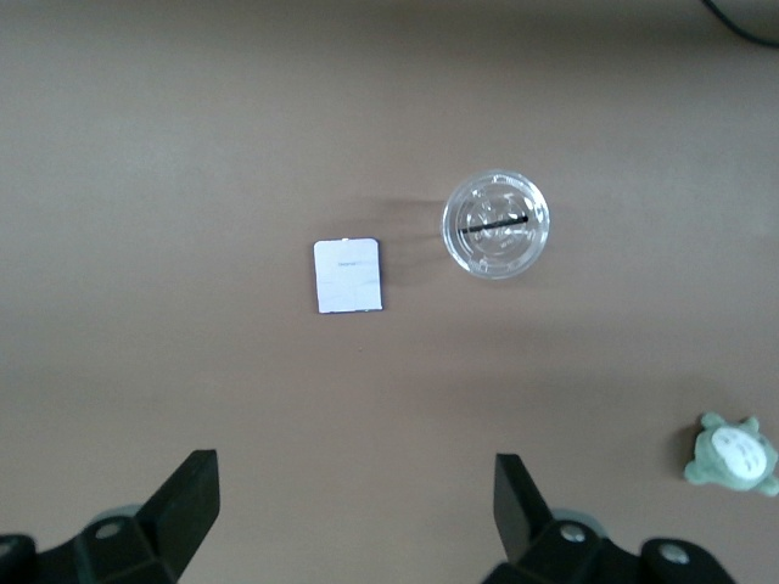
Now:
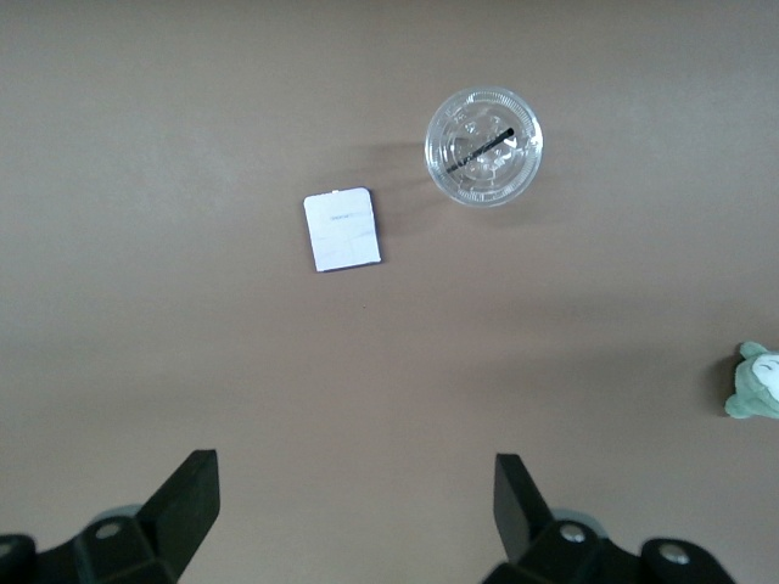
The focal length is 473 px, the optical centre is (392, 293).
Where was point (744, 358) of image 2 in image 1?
[704, 428]
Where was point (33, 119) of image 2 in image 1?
[53, 137]
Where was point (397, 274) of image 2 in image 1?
[395, 322]
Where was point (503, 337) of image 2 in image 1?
[488, 390]
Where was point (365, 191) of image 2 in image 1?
[374, 242]
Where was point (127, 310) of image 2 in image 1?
[124, 332]
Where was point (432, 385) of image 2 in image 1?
[417, 430]
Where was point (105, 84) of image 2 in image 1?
[131, 111]
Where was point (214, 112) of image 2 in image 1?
[236, 151]
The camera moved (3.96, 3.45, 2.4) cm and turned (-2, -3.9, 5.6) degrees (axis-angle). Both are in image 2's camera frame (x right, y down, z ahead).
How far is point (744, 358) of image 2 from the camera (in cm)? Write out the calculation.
Same point in image 1: (704, 428)
Lens distortion: small
Corrected for the turn = (704, 428) rotated by (2, 3.9, -5.6) degrees = (761, 383)
Parallax in y = 383 - 358 = 25 px
Pixels from centre = 383 - 293 = 90 px
Depth = (focal length * move down - pixels from centre * move ahead) / parallax = (473 * 3.45 - 90 * 2.4) / 25 = (1631.85 - 216) / 25 = 1415.85 / 25 = 56.6 cm
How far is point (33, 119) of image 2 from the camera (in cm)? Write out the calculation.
Same point in image 1: (53, 137)
Lens distortion: small
Corrected for the turn = (53, 137) rotated by (2, 3.9, -5.6) degrees = (83, 157)
Parallax in x = 83 - 33 = 50 px
Pixels from centre = 83 - 392 = -309 px
Depth = (focal length * move right - pixels from centre * move ahead) / parallax = (473 * 3.96 - (-309) * 2.4) / 50 = (1873.08 - (-741.6)) / 50 = 2614.68 / 50 = 52.3 cm
